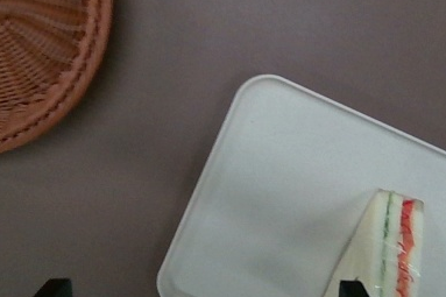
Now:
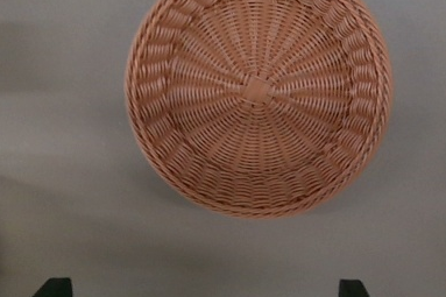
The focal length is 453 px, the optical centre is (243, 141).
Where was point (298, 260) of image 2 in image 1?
out of view
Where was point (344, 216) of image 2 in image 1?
[35, 192]
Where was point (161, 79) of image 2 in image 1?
out of view
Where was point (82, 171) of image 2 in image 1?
out of view
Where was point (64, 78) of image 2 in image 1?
out of view
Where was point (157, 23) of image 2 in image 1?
out of view
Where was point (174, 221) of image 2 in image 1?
out of view
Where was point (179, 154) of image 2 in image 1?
out of view
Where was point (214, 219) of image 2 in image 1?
out of view
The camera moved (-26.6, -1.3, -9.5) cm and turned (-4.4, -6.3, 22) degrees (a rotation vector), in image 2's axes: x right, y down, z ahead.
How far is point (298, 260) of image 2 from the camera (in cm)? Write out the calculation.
Same point in image 1: out of view, so can't triangulate
Estimated depth: about 60.8 cm
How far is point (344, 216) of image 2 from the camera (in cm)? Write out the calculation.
Same point in image 1: (35, 192)
Lens distortion: small
Without the rotation = (35, 192) rotated by (4.4, 6.3, -22) degrees = (119, 218)
Disparity in x = 119 - 344 = -225 px
Pixels from centre = 119 - 243 = -124 px
Depth = (focal length * move right - pixels from centre * move ahead) / disparity = (453 * (-26.6) - (-124) * (-9.5)) / (-225) = (-12049.8 - 1178) / (-225) = -13227.8 / (-225) = 58.8 cm
